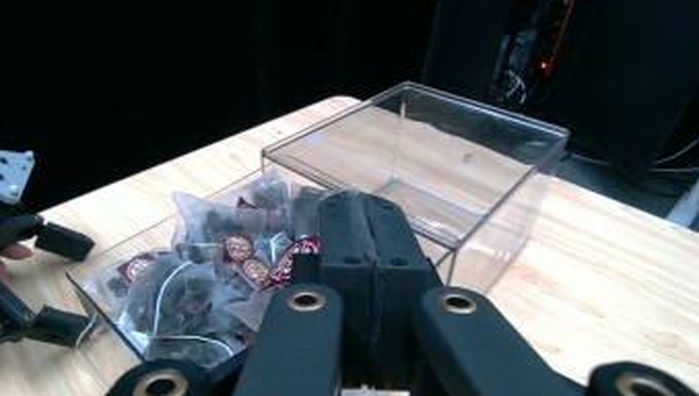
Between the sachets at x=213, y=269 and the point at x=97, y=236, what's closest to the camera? The sachets at x=213, y=269
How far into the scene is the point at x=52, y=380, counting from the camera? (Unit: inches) 10.9 inches
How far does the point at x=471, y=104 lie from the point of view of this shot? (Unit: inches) 15.8 inches
